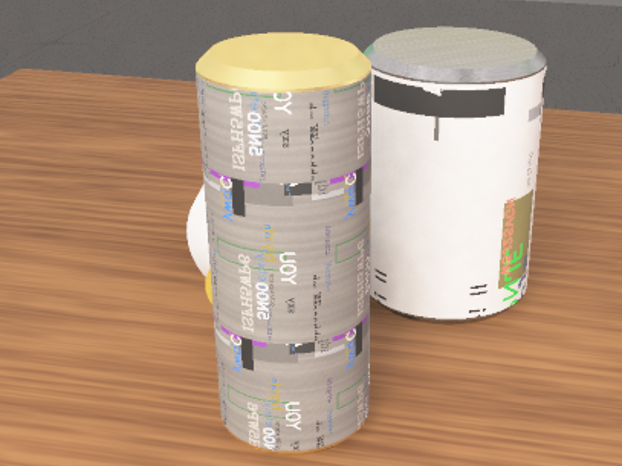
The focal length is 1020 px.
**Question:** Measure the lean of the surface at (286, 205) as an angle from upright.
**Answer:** ~0°

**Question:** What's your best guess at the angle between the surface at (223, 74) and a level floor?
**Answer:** ~45°

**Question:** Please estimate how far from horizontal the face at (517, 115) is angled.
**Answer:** ~90°

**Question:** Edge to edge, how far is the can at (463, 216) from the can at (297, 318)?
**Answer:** ~2 inches

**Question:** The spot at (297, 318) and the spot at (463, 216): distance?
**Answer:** ~4 inches

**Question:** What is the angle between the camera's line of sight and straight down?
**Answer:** ~65°

